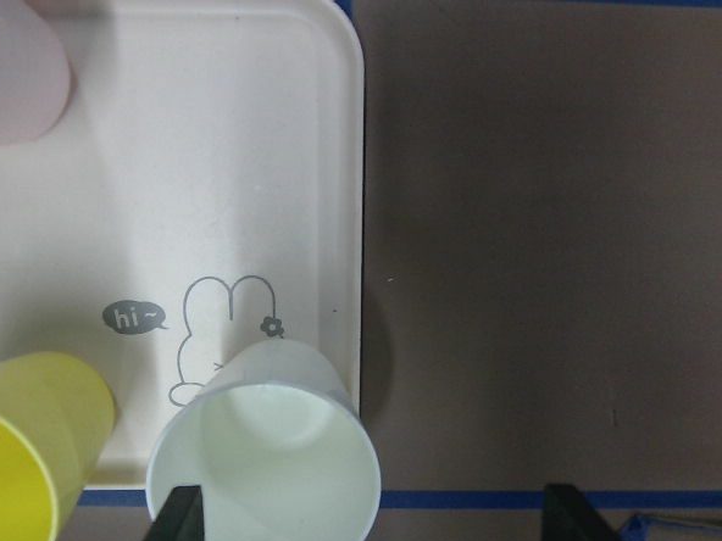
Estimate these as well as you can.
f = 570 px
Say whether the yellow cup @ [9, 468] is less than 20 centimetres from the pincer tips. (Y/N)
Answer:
Y.
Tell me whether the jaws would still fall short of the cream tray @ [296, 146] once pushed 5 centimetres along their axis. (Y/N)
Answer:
Y.
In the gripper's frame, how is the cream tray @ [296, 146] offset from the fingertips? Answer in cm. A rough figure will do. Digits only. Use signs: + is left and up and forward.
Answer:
(+3, +11, +10)
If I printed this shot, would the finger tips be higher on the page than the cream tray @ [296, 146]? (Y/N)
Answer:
N.
